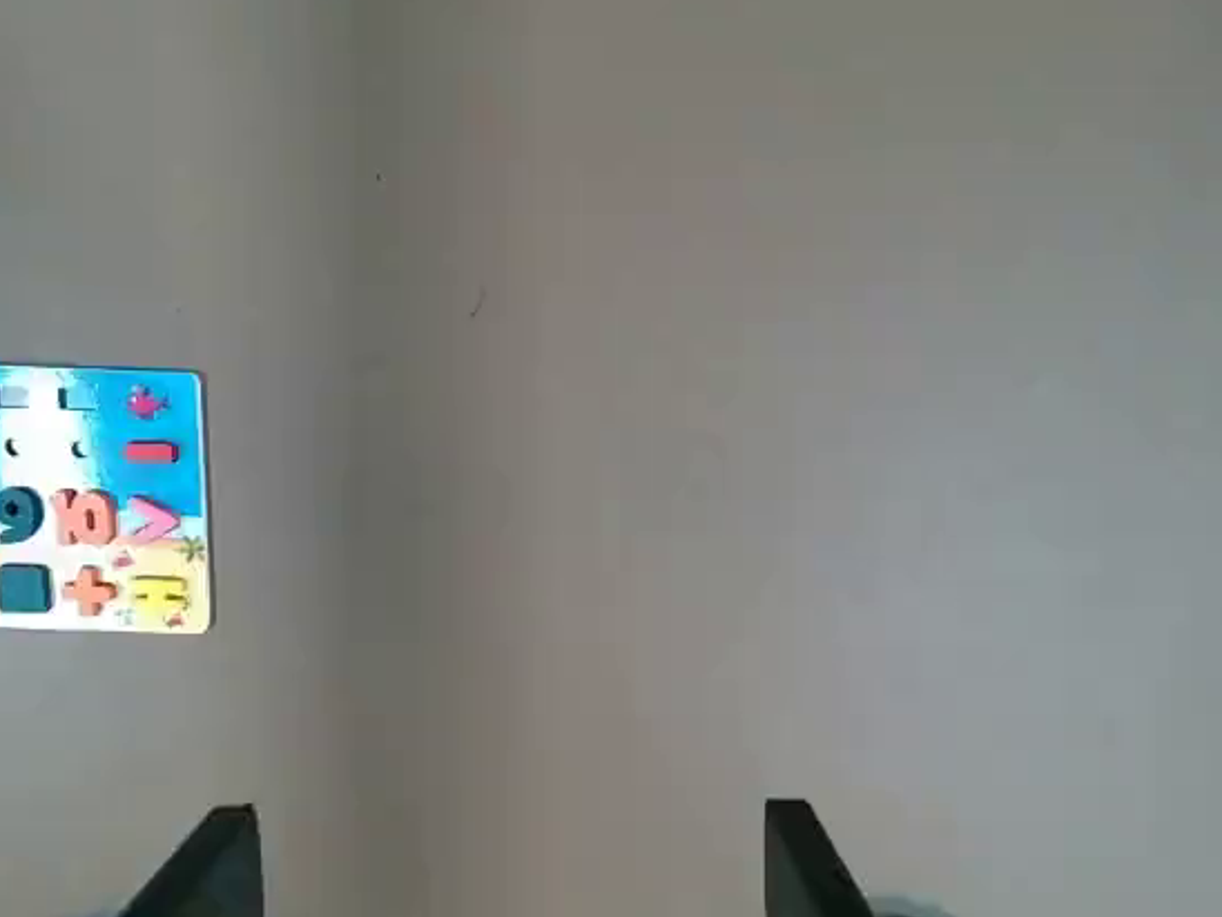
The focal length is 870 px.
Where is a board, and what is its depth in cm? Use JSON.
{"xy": [32, 498], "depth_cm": 57.5}
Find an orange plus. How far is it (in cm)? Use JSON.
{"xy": [90, 590], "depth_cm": 58.5}
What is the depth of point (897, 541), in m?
0.571
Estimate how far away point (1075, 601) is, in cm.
57.6
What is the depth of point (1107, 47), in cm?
51.5
